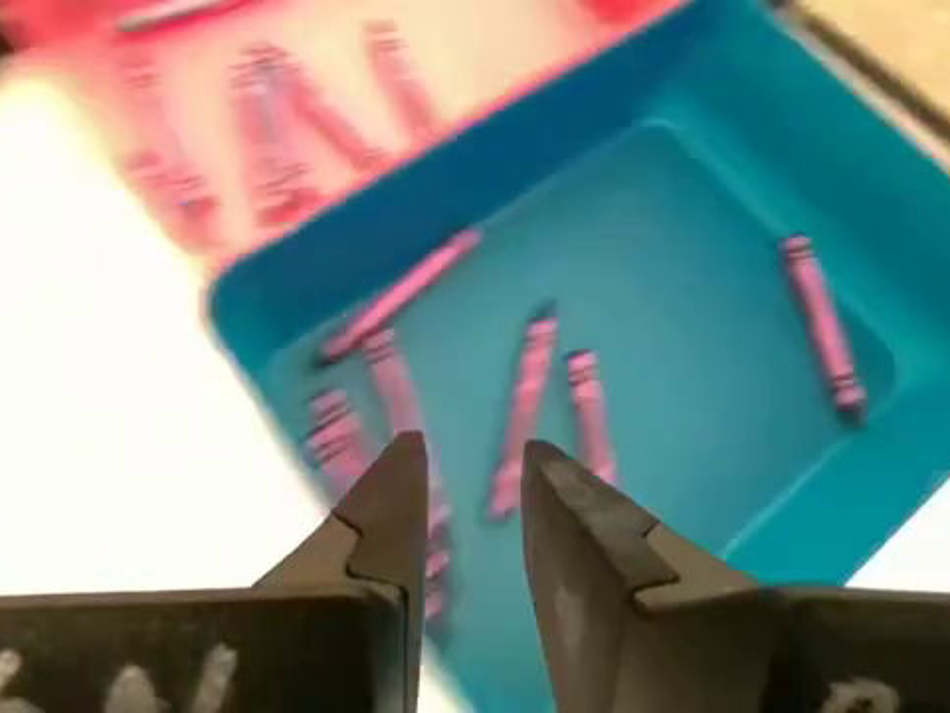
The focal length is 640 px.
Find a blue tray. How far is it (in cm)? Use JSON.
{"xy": [697, 149], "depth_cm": 29.5}
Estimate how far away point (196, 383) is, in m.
0.249
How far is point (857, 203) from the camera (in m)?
0.266
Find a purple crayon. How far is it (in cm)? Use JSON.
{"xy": [830, 339], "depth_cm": 26.5}
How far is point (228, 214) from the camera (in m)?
0.266
